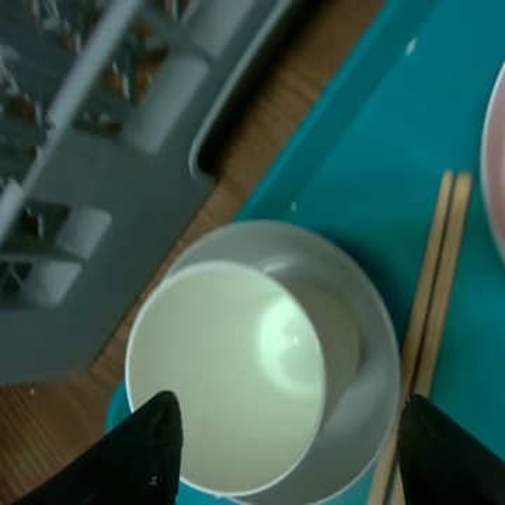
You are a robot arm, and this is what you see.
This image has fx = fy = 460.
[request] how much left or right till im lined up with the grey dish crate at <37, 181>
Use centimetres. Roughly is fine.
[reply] 10 cm left.
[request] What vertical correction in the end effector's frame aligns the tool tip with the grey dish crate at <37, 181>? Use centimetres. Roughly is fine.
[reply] 2 cm up.
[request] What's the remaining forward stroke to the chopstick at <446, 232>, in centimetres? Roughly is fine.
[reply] About 12 cm.
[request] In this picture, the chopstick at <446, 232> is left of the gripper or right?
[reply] Right.
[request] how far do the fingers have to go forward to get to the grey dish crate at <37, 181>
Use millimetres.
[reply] About 101 mm.
